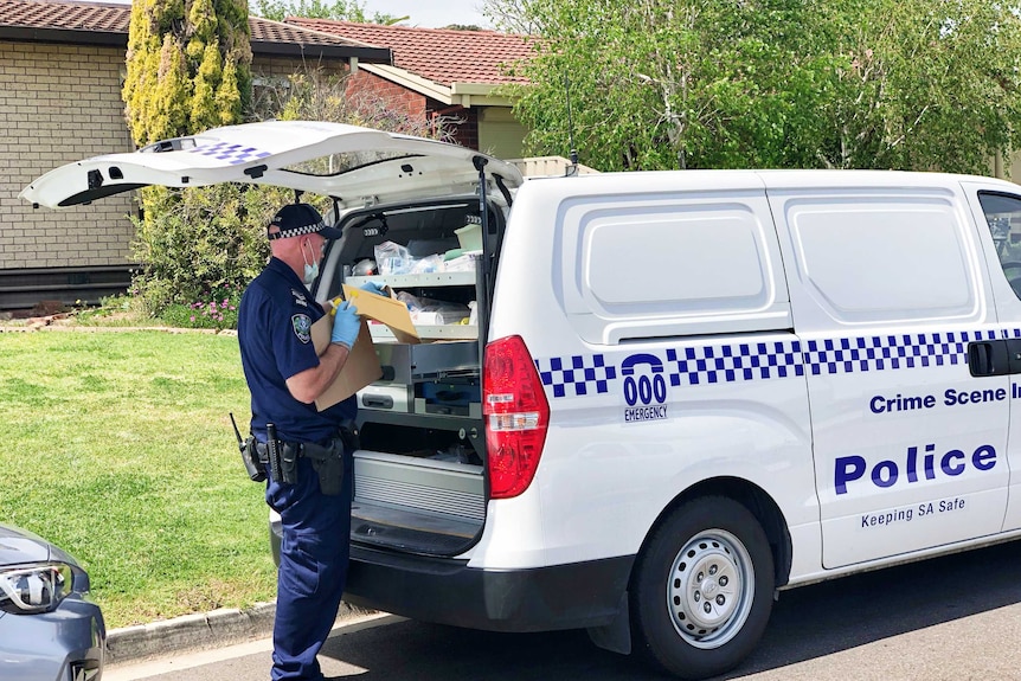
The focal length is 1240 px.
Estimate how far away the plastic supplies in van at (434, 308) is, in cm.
523.4
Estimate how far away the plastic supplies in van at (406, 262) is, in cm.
538.3
